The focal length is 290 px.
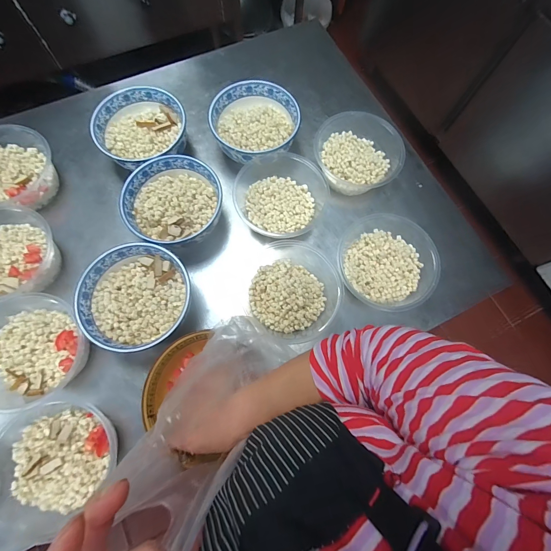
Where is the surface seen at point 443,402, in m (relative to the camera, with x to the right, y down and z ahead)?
(0.116, 0.087, 0.202)

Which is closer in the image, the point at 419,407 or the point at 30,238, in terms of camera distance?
the point at 419,407

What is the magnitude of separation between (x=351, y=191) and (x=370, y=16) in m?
1.539

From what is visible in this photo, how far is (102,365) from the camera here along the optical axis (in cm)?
48.6

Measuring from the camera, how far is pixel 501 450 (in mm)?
158

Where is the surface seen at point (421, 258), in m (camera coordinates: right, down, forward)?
(0.259, -0.030, 0.522)

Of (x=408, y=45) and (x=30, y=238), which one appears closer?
(x=30, y=238)

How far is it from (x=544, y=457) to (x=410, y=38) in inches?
68.49

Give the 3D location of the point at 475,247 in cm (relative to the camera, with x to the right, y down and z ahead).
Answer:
(39.2, -5.6, 57.6)

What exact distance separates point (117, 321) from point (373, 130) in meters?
0.593

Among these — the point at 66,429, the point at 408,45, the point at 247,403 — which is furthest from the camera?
the point at 408,45

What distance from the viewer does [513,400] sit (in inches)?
6.99

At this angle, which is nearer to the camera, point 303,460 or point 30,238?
point 303,460

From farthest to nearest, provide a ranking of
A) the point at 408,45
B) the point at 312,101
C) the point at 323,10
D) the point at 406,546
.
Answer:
the point at 323,10
the point at 408,45
the point at 312,101
the point at 406,546

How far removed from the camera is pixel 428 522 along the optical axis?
0.498ft

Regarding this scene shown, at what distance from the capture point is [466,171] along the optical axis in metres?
1.324

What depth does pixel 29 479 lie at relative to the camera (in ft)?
1.297

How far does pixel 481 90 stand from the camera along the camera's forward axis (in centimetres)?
115.2

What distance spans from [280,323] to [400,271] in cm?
23.1

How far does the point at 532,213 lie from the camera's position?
3.809 ft

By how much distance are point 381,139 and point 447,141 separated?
102.3cm

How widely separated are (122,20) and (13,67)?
0.478 metres

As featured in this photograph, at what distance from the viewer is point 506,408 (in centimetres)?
17.6
